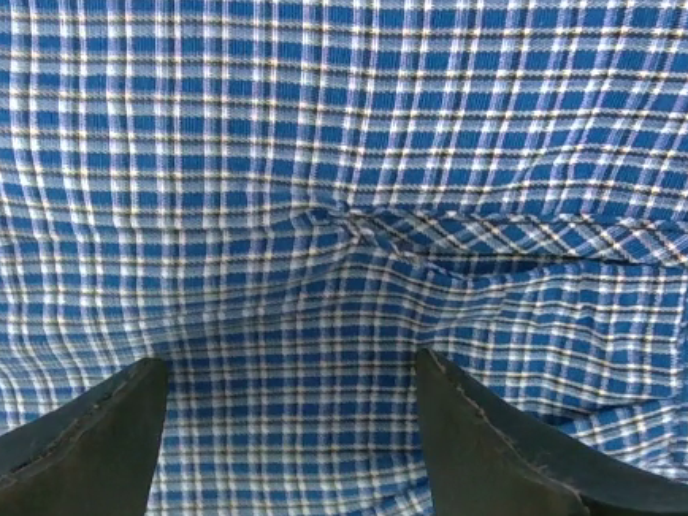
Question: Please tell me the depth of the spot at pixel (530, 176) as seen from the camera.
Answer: approx. 14.2 centimeters

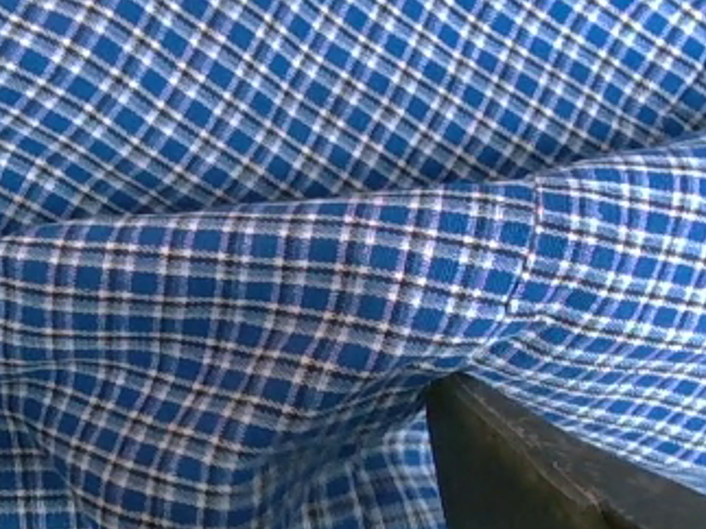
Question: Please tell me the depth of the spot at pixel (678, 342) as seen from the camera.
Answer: approx. 15.8 centimeters

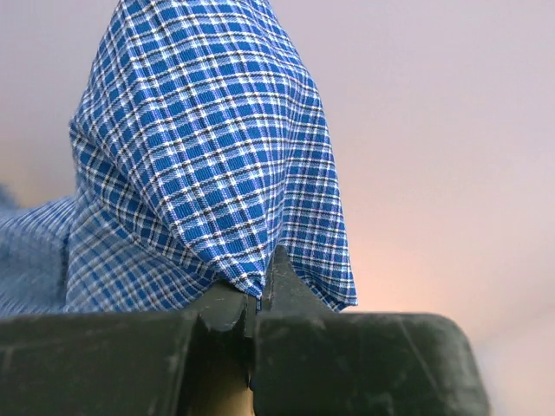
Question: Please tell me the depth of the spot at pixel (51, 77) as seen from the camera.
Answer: approx. 31.2 centimeters

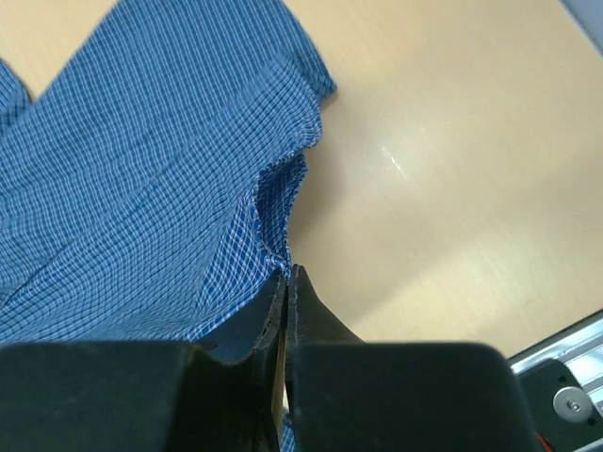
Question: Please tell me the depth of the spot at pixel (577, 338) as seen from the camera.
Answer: approx. 31.5 centimeters

